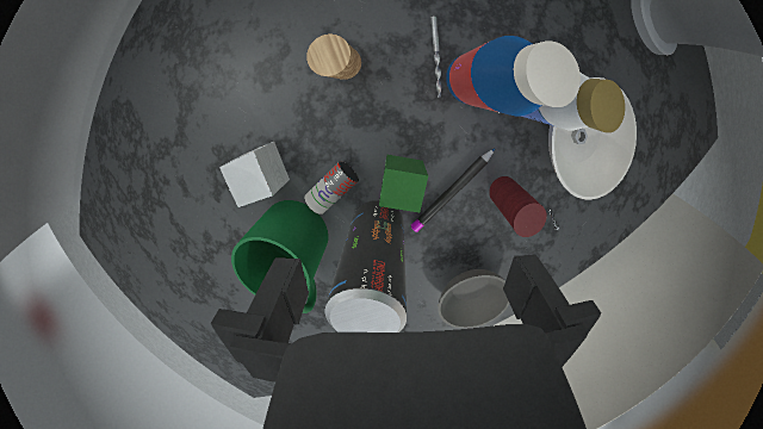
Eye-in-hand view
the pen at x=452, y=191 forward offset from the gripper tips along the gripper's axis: 5 inches
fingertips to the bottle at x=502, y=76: 2 inches to the right / 4 inches up / 1 inch forward
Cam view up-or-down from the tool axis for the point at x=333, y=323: down
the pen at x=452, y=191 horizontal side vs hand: right
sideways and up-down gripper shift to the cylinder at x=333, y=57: 2 inches to the left / 4 inches up
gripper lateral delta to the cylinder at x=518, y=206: 4 inches to the right
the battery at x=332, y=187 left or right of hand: left
